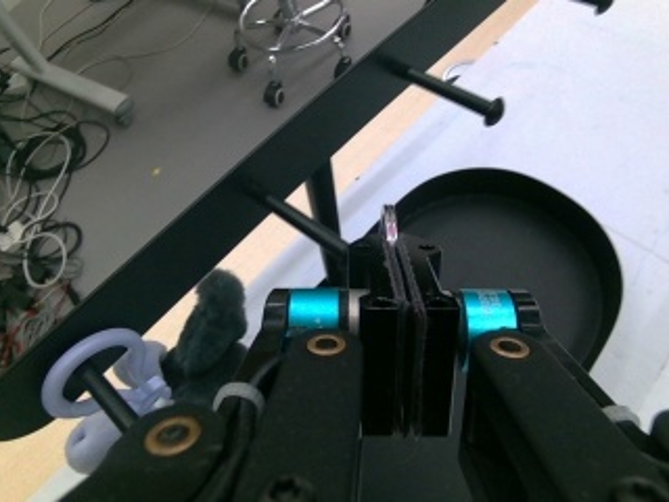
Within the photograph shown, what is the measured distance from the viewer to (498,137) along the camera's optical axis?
1.205 ft

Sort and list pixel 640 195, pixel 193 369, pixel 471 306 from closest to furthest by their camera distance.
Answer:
pixel 471 306 → pixel 193 369 → pixel 640 195

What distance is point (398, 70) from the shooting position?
0.509ft

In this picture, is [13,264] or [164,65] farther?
[164,65]

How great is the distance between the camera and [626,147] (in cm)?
34.7

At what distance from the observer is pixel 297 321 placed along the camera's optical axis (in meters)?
0.088

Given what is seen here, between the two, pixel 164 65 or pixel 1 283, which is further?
pixel 164 65

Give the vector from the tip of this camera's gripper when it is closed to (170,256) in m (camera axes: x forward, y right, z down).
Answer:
(0.012, -0.057, -0.006)

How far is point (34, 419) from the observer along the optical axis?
118 millimetres

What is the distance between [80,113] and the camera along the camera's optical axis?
1.438m

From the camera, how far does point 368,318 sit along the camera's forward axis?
0.084 metres

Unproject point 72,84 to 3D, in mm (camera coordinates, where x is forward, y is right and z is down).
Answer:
(1411, -808, -512)

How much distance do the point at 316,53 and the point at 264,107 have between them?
0.268 metres

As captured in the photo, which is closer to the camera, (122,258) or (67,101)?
(122,258)

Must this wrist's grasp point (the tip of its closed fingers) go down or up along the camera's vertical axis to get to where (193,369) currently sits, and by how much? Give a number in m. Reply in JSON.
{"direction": "down", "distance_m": 0.035}

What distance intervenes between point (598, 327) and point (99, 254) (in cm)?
118.3

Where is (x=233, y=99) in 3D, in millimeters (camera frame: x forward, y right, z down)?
(1395, -310, -464)

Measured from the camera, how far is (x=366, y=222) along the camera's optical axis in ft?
1.126

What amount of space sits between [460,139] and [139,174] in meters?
1.137

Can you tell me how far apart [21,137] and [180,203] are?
1.998 ft

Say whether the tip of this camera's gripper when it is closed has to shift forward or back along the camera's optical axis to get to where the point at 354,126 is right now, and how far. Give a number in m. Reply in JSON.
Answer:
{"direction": "forward", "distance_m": 0.042}

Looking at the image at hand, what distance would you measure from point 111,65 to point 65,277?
31.86 inches

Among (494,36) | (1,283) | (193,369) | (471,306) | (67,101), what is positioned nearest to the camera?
(471,306)

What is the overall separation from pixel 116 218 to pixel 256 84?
57.9cm

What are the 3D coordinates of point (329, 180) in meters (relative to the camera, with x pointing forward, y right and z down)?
(0.182, -0.002, -0.028)

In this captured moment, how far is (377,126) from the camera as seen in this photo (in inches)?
15.78

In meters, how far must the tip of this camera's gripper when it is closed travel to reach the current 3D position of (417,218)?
0.228
